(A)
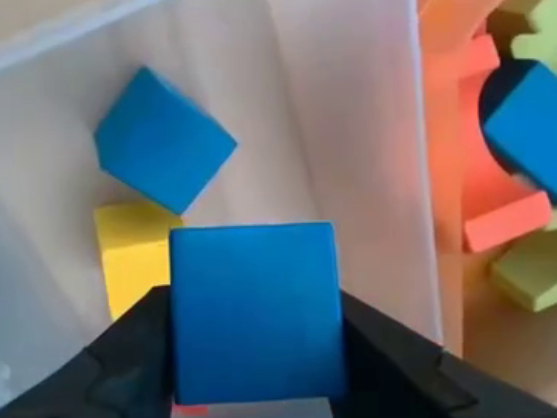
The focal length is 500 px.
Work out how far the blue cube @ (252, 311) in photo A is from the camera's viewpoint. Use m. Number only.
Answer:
0.085
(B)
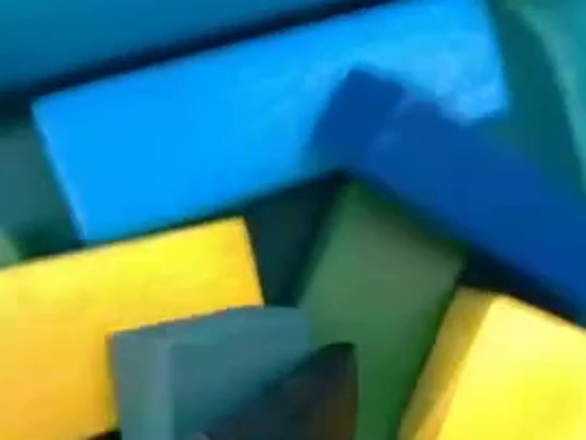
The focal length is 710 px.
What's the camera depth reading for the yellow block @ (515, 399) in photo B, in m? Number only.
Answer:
0.111
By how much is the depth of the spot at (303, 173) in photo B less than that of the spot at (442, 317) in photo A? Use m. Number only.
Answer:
0.064
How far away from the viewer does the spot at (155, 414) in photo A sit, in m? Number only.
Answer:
0.068
